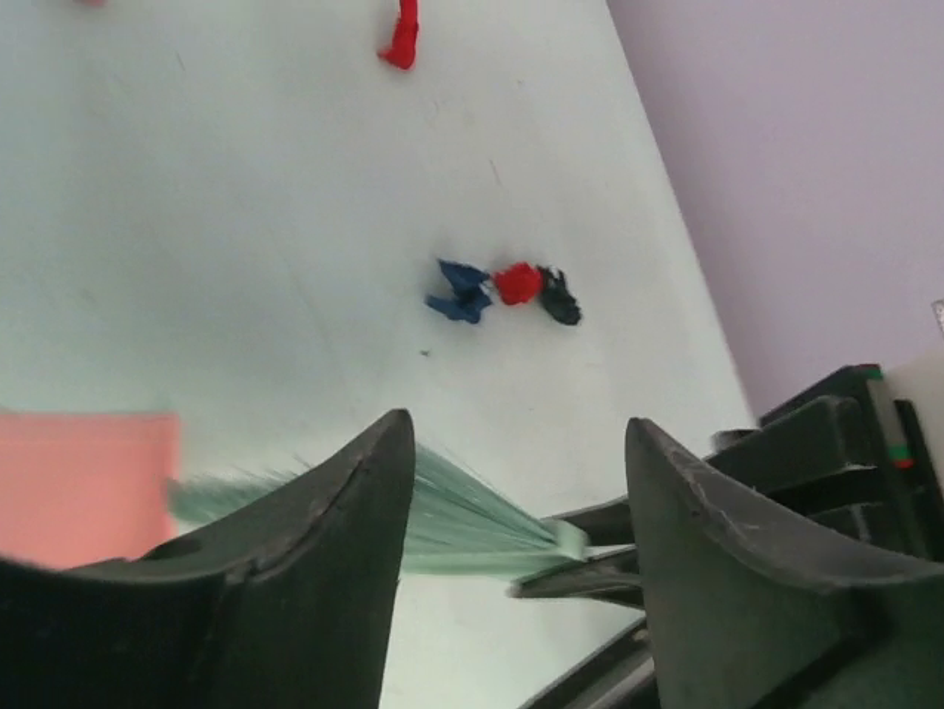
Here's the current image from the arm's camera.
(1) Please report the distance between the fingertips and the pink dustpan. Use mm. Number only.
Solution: 279
